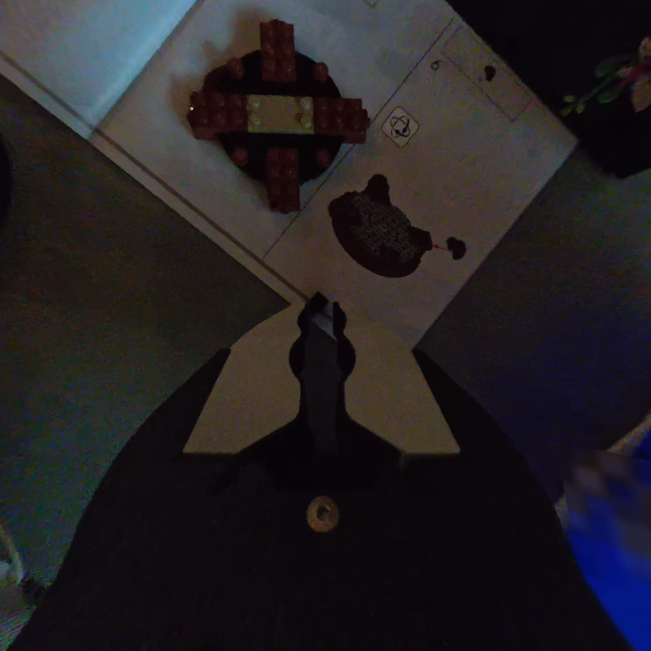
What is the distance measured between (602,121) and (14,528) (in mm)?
374

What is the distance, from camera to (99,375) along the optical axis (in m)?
0.144

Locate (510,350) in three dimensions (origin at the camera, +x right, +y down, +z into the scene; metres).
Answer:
(0.110, 0.015, 0.162)

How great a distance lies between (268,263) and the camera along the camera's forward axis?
147mm

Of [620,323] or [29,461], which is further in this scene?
[620,323]

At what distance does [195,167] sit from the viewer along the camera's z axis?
140 millimetres

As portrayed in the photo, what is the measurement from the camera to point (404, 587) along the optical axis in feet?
0.135

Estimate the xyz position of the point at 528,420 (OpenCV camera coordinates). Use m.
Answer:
(0.123, 0.058, 0.166)

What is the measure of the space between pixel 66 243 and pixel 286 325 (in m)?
0.127

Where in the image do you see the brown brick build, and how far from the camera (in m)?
[278, 116], 0.133 m

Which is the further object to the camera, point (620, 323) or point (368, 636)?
point (620, 323)

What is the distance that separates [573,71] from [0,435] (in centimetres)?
34.0

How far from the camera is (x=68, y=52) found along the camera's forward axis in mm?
127

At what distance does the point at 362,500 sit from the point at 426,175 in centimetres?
16.0

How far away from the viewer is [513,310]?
6.31 inches

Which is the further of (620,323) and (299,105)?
(620,323)

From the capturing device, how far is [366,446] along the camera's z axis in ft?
0.223

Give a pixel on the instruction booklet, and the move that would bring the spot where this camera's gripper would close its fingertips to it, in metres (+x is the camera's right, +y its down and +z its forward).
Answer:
(458, 197), offset (0.075, -0.061, 0.010)

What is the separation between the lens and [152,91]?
13.6 cm
